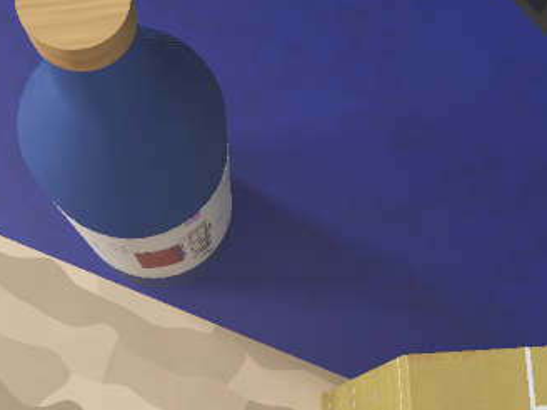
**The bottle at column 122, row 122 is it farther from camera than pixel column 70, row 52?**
yes

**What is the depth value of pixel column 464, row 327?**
22.4 inches

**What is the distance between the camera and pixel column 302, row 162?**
23.1 inches

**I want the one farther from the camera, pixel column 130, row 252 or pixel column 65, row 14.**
pixel column 130, row 252

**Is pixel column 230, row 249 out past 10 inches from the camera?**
yes

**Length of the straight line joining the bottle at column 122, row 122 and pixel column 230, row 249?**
9.4 inches

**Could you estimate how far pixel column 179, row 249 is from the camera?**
18.5 inches

